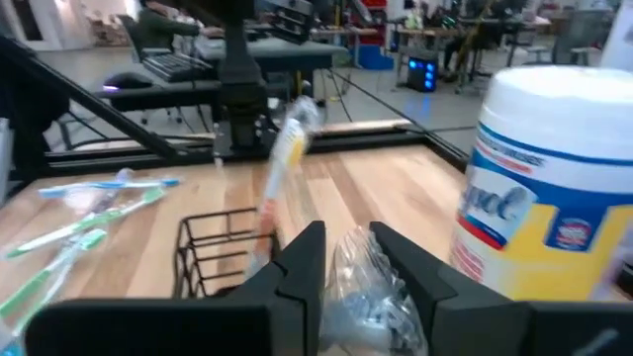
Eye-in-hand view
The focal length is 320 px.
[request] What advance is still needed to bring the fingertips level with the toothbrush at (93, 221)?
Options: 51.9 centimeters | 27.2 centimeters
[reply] 27.2 centimeters
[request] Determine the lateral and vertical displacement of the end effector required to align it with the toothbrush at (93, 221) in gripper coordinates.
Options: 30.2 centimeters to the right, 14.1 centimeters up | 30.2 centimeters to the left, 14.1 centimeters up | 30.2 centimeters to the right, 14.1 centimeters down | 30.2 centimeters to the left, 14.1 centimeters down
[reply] 30.2 centimeters to the left, 14.1 centimeters down
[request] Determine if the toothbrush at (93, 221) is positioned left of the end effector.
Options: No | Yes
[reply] Yes
